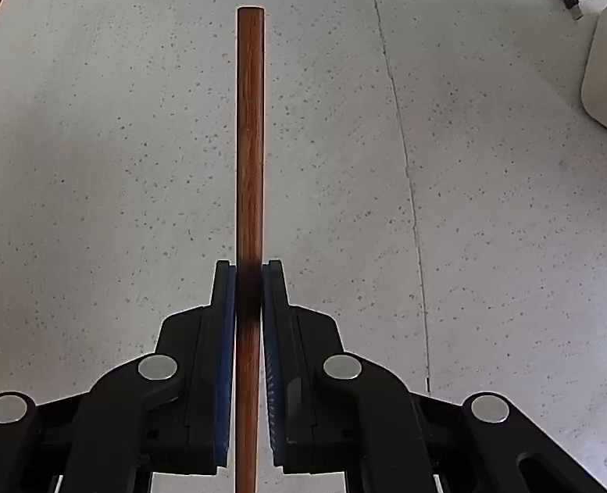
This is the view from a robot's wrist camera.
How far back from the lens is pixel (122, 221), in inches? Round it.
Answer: around 8 in
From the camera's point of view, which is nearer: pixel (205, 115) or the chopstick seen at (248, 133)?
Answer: the chopstick seen at (248, 133)
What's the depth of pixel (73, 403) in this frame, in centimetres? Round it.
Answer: around 8 cm
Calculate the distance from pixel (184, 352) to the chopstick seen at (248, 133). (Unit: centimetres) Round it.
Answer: around 6 cm
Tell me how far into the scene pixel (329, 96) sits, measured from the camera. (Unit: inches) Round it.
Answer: around 8 in
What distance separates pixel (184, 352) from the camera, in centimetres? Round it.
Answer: around 9 cm
